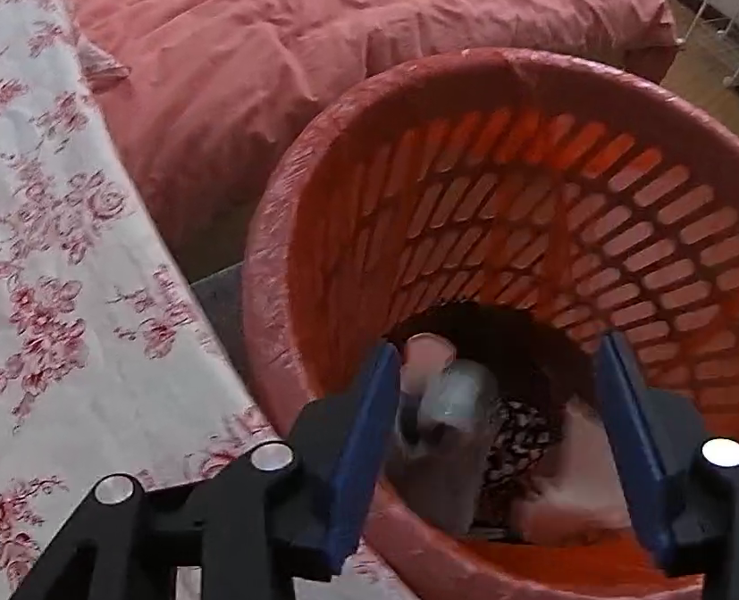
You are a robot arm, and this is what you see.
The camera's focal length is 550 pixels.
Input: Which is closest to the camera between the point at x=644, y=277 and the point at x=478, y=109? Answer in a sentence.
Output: Looking at the point at x=644, y=277 and the point at x=478, y=109, the camera sits closer to the point at x=478, y=109.
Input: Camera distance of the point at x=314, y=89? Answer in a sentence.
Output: The distance between the camera and the point at x=314, y=89 comes out to 24.3 inches.
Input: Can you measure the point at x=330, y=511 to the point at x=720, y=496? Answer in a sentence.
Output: The straight-line distance between the point at x=330, y=511 and the point at x=720, y=496 is 2.2 inches.
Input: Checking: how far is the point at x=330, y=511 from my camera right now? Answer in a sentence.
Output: Seen from the camera, the point at x=330, y=511 lies at a depth of 3.1 inches.
